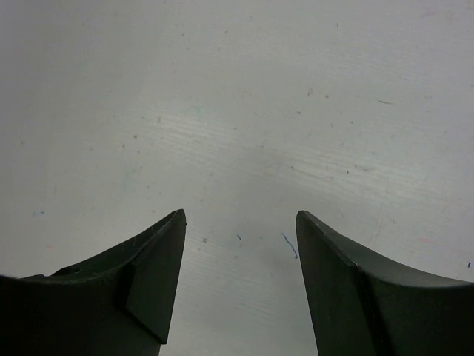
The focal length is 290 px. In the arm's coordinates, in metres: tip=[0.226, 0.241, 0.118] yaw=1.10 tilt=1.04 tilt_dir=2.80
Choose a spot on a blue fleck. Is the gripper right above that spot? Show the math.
Blue fleck: pixel (284, 235)
Going straight down, the gripper lands at: (268, 221)
Error right in the image ≈ 0.013 m
Error up in the image ≈ -0.012 m
Image right, in the arm's axes = (cos(yaw), sin(yaw)) = (cos(1.10), sin(1.10)) = (0.454, 0.891)
Image up, in the arm's axes = (-sin(yaw), cos(yaw)) = (-0.891, 0.454)
Move = error right × image right + error up × image up = 0.013 × (0.454, 0.891) + (-0.012) × (-0.891, 0.454) = (0.017, 0.006) m
Target = tip + move = (0.226, 0.241) + (0.017, 0.006) = (0.243, 0.247) m
Length of the move = √(0.017² + 0.006²) = 0.018 m
Lined up (within 0.02 m)? 0.018 < 0.02, so yes
